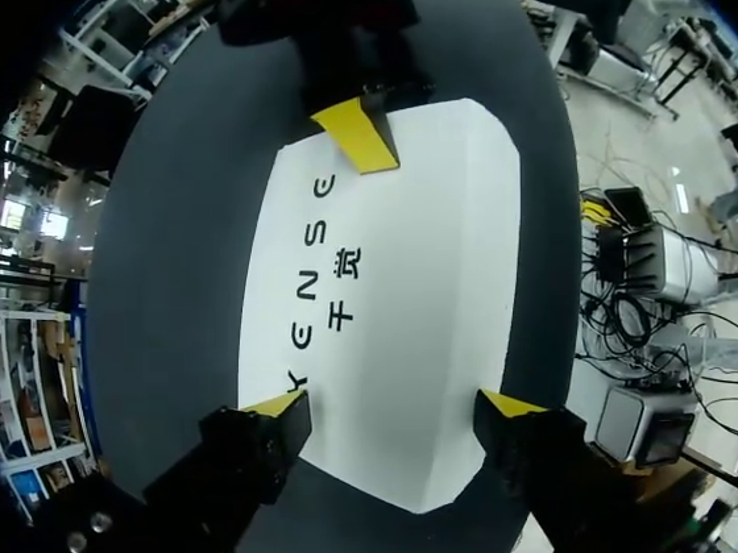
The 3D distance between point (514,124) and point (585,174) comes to 1056 millimetres.
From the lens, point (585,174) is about 848 millimetres away.
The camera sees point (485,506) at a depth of 156 millimetres.
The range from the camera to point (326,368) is 129 millimetres.
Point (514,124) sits 196 millimetres from the camera.
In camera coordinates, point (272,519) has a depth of 192 millimetres.
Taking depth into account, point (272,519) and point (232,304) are 227 millimetres apart.
